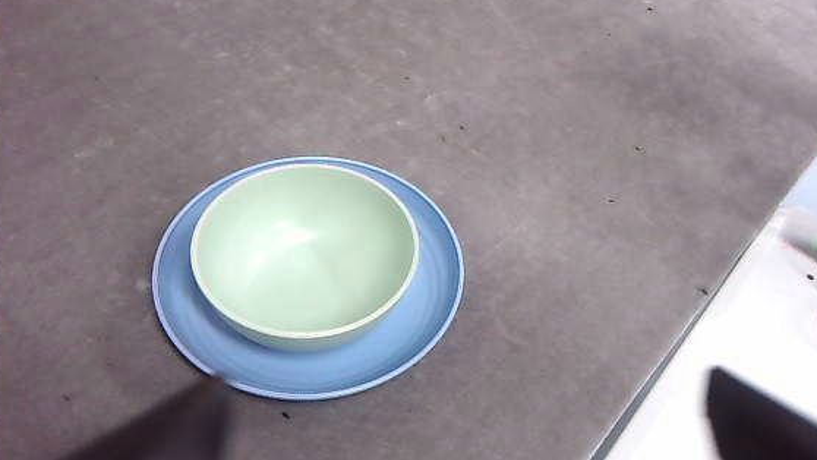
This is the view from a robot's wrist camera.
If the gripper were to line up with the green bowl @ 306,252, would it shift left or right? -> left
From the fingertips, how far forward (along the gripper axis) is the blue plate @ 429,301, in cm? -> around 30.8 cm
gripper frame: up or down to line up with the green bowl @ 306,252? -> down
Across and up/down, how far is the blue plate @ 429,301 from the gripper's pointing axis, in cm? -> 2.9 cm to the left, 13.8 cm down
